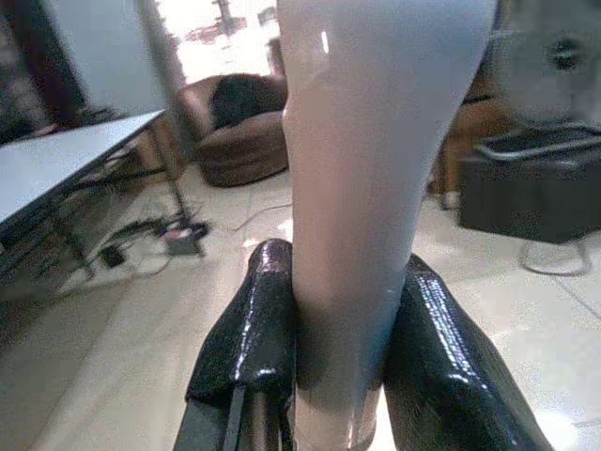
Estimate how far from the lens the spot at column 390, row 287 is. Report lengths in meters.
Maybe 0.065 m.
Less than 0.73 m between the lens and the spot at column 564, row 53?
No.
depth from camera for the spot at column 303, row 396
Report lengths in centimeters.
7.9 cm or so.
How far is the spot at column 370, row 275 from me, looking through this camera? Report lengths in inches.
That's 2.4 in.
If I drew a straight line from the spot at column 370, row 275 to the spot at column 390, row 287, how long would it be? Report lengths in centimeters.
It comes to 0.6 cm.
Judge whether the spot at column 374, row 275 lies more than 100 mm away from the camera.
No.
